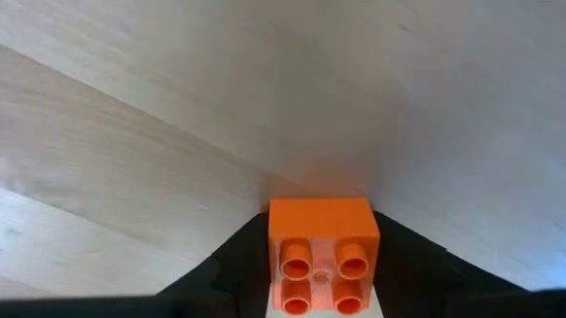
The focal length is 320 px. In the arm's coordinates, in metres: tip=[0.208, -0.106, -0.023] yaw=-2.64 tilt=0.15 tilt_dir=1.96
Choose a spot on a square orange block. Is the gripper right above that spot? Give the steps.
Square orange block: pixel (324, 255)
Going straight down, the gripper lands at: (317, 228)
Offset right in the image ≈ 0.000 m
Offset up in the image ≈ 0.008 m, after correcting for the viewing angle (in raw pixels, the point is below the landing spot)
Image right, in the arm's axes = (cos(yaw), sin(yaw)) = (cos(-2.64), sin(-2.64)) = (-0.877, -0.481)
Image up, in the arm's axes = (-sin(yaw), cos(yaw)) = (0.481, -0.877)
Move = offset right × image right + offset up × image up = 0.000 × (-0.877, -0.481) + 0.008 × (0.481, -0.877) = (0.004, -0.007) m
Target = tip + move = (0.208, -0.106) + (0.004, -0.007) = (0.212, -0.113) m
Length of the move = √(0.004² + (-0.007)²) = 0.008 m
Lined up (within 0.02 m)? 0.008 < 0.02, so yes
